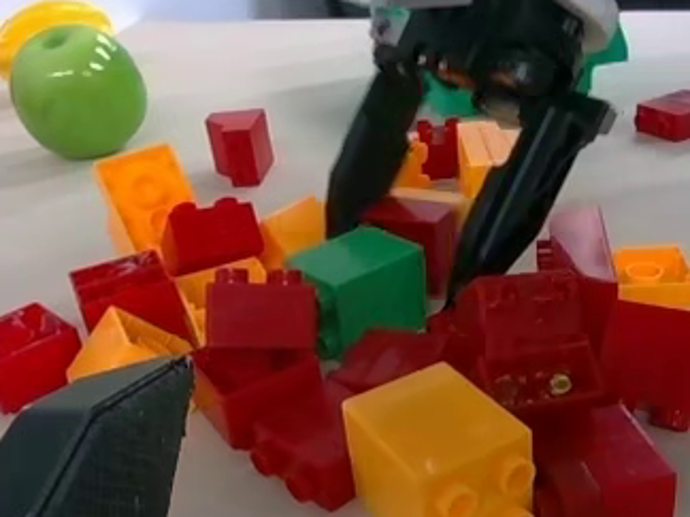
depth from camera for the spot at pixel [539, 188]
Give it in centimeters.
About 27.9 centimeters.

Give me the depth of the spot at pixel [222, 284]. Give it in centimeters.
About 25.0 centimeters.

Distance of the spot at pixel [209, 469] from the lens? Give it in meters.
About 0.256 meters.

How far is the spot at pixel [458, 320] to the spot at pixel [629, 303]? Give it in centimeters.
About 4.8 centimeters.

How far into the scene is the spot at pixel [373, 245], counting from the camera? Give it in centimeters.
About 29.4 centimeters.

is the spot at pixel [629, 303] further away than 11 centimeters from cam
Yes.

